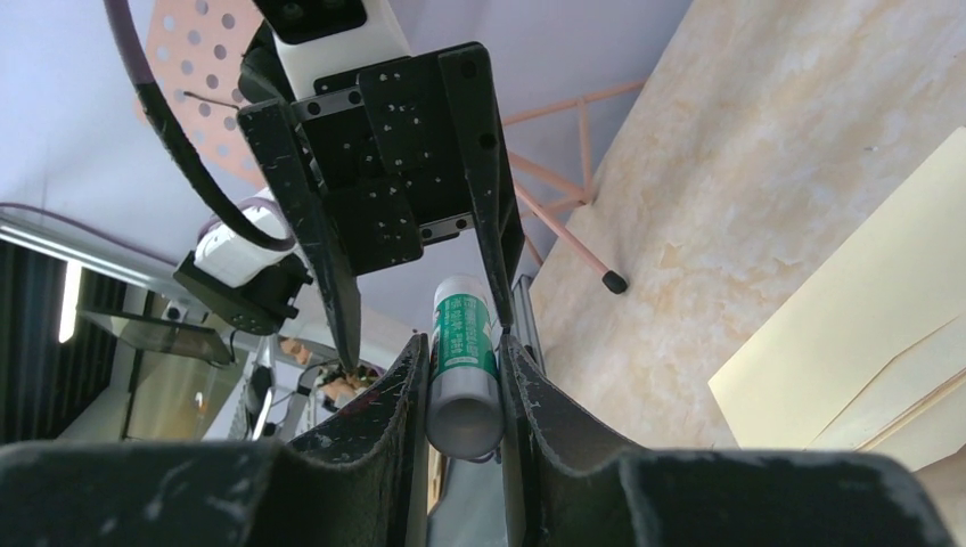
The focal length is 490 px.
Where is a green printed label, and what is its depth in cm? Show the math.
Pixel: (460, 333)
Edges: (434, 336), (489, 336)
Span in pixels = 489 - 434 = 55 px
Actual span ≈ 1.6 cm
Depth = focal length × actual span / span in pixels = 490 × 1.6 / 55 = 14.3 cm
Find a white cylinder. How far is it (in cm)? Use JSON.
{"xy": [464, 415], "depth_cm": 11.5}
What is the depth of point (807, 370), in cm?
30.4
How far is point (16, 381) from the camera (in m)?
3.127
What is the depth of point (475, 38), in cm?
75.1
